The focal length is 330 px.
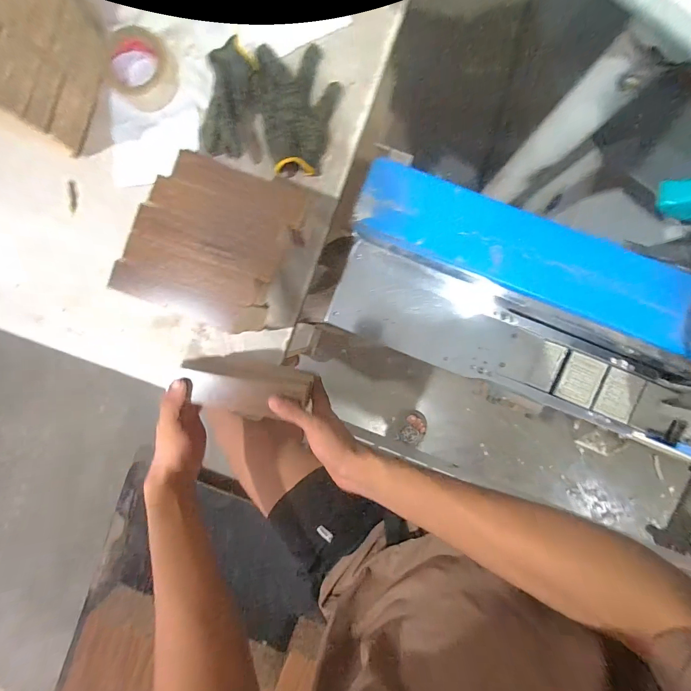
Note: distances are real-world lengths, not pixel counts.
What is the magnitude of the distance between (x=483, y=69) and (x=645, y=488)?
183.7cm

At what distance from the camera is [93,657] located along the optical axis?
1337 millimetres

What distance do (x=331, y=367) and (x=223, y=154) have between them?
1.050 meters

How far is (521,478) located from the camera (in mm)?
1454

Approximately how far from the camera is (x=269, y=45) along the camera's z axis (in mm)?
541

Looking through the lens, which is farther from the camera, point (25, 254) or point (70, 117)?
point (25, 254)

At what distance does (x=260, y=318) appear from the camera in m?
0.535

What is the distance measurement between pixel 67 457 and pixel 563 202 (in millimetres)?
2490

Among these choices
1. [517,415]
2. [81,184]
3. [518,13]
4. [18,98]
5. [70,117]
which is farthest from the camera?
[517,415]

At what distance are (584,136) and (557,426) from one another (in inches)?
50.56

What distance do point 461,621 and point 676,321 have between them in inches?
17.91

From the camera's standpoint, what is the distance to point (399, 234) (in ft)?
1.465

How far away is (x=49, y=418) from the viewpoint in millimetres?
1706

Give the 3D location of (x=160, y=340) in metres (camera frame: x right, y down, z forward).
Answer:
(-0.338, -0.009, 0.606)

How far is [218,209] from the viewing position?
1.366ft

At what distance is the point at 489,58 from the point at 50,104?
1317mm

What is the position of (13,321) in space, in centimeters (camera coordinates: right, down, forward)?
(-59.4, -4.3, 59.3)

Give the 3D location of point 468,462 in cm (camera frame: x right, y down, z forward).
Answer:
(54.2, 51.7, 146.2)

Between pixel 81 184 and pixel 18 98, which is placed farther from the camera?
pixel 81 184

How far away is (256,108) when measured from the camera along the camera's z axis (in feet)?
1.780

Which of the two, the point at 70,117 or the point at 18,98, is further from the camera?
the point at 70,117

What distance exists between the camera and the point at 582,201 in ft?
2.996

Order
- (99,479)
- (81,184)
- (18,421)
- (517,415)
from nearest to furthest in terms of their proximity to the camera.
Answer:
1. (81,184)
2. (517,415)
3. (18,421)
4. (99,479)
